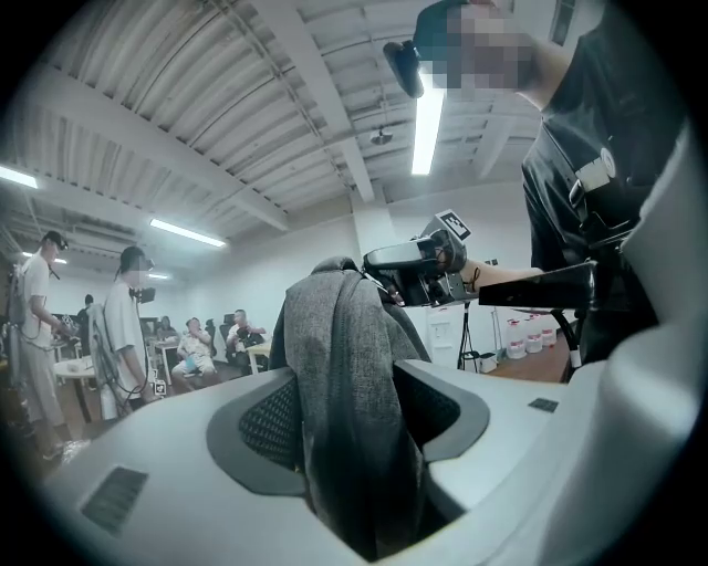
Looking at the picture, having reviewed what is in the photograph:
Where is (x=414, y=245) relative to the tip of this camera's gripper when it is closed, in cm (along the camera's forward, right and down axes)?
(9.0, 7.3, -9.7)

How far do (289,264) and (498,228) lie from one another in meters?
3.41

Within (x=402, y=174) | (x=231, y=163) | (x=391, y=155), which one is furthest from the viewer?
(x=402, y=174)

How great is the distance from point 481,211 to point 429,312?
1767 millimetres

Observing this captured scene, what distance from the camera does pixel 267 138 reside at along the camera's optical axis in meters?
1.32

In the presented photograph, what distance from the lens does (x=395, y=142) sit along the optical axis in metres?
1.58

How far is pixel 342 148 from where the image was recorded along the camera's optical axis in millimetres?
1332

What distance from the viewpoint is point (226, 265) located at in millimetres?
3048

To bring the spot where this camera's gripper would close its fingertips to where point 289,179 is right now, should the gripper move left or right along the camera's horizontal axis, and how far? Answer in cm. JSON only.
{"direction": "left", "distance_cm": 81.7}

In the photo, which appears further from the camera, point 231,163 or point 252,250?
point 252,250

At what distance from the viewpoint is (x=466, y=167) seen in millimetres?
1965

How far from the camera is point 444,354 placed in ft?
6.44

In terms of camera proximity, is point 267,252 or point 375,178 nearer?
point 375,178

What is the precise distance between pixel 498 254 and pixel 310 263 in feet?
9.60

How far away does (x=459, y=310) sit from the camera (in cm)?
211.9

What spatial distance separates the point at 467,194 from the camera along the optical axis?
6.962 ft

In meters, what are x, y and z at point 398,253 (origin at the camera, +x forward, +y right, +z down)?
(0.198, 0.060, -0.033)

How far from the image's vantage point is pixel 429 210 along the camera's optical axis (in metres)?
2.26

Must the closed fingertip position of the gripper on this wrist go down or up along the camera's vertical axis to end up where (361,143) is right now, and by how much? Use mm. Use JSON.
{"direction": "up", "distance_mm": 1611}

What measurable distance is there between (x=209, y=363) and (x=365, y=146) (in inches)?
129.50

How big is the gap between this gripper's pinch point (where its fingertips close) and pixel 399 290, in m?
0.14

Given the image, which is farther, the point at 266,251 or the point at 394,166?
the point at 266,251

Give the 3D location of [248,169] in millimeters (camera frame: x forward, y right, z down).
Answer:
(1638, -1217, -1353)

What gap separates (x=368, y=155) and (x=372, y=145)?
0.524 feet

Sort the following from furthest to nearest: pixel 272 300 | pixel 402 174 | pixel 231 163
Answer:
pixel 272 300 → pixel 402 174 → pixel 231 163

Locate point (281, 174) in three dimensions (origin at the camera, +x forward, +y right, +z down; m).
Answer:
(1.881, -0.873, -1.390)

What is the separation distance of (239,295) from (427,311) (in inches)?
129.02
